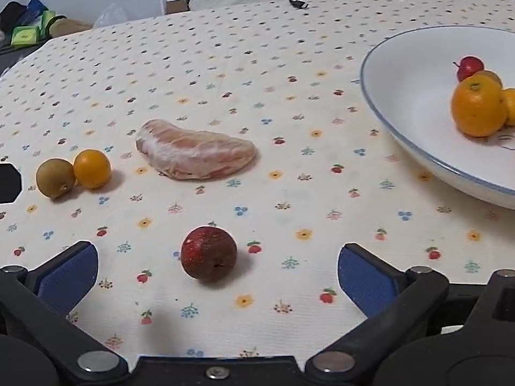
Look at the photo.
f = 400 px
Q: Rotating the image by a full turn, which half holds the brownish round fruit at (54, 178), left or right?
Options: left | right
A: left
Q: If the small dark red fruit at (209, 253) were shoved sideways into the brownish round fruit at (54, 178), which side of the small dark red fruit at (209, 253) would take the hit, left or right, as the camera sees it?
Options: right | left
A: left
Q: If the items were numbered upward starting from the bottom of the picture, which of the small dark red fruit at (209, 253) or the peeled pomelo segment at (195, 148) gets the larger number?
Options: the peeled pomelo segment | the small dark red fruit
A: the peeled pomelo segment
